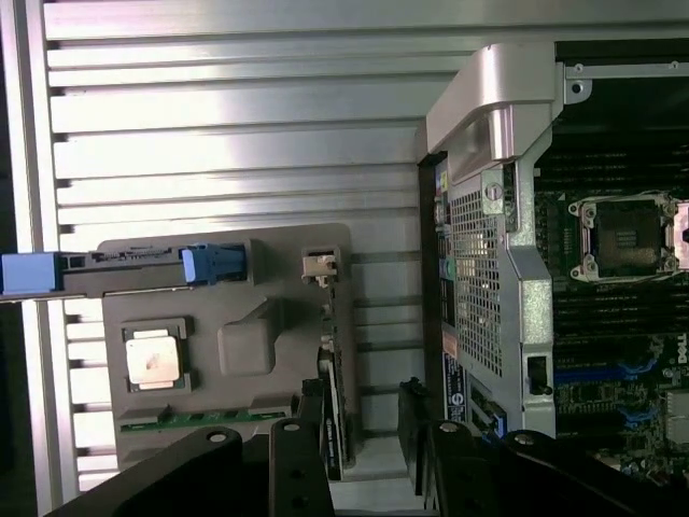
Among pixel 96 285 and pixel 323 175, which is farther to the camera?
pixel 323 175

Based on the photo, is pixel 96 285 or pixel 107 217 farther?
pixel 107 217

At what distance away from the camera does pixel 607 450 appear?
0.37 m

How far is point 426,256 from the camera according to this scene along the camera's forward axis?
36.3 centimetres

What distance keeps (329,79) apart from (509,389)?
29.1 cm

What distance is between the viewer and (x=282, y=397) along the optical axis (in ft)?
1.21

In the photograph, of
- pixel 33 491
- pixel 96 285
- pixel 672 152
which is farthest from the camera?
pixel 33 491

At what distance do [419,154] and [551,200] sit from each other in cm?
12.1

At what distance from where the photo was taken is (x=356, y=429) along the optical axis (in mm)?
382

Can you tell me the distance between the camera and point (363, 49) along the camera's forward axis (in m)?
0.37

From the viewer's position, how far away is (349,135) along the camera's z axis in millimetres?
376

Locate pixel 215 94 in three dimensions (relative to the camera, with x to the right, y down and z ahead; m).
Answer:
(-0.113, -0.150, 0.373)

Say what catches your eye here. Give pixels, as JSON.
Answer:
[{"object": "gpu", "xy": [333, 414]}]

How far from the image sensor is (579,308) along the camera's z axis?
14.36 inches

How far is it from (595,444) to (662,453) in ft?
0.21

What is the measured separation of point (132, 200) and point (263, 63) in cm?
16.8

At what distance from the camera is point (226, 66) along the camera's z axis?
0.37 meters

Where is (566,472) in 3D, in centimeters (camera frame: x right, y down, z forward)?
(4.4, 4.1, 8.2)
